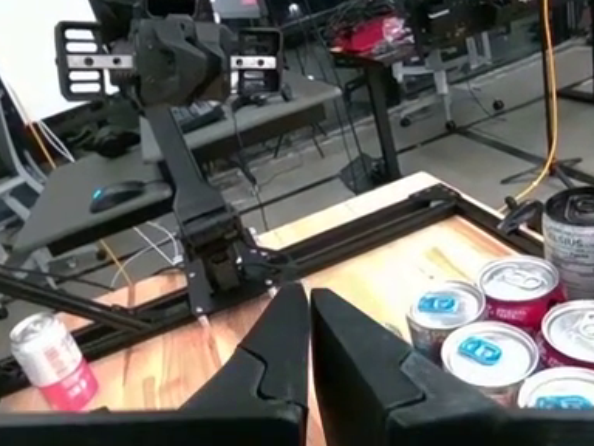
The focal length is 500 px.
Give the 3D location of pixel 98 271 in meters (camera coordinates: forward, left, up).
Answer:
(2.917, 1.182, -0.289)

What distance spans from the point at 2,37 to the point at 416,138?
2.714m

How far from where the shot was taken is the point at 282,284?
74.5cm

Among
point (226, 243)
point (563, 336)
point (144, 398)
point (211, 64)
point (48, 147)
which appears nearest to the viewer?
point (563, 336)

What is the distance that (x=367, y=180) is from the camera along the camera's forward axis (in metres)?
3.060

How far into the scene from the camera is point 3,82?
2880 mm

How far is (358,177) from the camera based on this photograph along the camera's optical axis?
3123mm

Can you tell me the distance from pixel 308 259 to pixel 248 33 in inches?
16.03

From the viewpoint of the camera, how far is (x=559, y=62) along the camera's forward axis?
3.985 meters

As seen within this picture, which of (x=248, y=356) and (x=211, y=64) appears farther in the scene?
(x=211, y=64)

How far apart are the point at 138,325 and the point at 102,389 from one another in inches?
3.97

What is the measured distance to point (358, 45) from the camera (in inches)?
108.21

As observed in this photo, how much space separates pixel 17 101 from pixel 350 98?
2229 mm

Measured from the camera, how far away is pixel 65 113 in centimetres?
307.2

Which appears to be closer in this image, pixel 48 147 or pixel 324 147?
pixel 48 147

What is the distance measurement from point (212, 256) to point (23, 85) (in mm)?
2810

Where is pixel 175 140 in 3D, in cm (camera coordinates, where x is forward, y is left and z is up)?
(71.1, 17.5, 11.9)

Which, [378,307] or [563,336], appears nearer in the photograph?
[563,336]

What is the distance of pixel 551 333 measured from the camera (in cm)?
30.8

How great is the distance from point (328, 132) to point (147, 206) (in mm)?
2861

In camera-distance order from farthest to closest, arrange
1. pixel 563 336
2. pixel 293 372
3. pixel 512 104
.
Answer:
pixel 512 104 > pixel 563 336 > pixel 293 372

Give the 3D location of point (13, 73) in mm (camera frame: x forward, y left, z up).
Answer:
(2878, 1694, 890)

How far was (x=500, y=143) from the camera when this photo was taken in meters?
3.116
